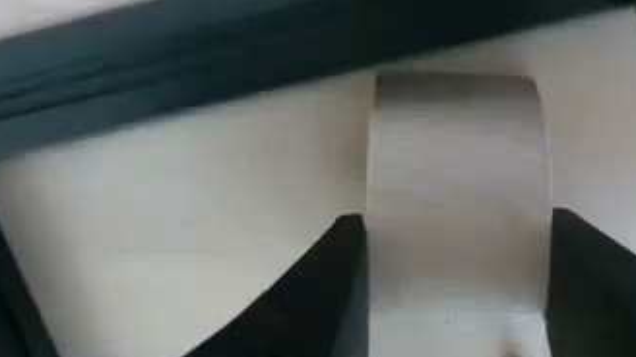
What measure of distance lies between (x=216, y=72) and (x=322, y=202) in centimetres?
3.8

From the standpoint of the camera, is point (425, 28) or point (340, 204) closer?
point (425, 28)

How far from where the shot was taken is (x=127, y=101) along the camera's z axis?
108mm

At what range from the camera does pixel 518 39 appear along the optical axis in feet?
0.36

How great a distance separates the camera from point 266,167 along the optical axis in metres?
0.13

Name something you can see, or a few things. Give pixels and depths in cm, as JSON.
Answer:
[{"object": "tan block", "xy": [454, 198], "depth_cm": 9.7}]

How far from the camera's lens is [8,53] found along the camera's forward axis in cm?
10.7

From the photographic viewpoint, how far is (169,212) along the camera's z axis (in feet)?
0.45

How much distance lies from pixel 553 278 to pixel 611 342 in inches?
0.78

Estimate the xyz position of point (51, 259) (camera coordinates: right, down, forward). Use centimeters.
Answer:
(-5.8, 1.7, 14.6)

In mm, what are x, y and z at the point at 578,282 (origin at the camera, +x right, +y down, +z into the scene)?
(34, 14, 80)

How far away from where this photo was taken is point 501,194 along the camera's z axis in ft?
0.31

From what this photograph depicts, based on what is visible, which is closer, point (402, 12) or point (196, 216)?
point (402, 12)

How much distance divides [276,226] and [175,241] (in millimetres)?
23

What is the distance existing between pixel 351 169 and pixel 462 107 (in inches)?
1.24

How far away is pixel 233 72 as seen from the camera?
104 millimetres

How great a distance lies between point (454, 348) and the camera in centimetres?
10.5

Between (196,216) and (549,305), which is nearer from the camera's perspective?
(549,305)
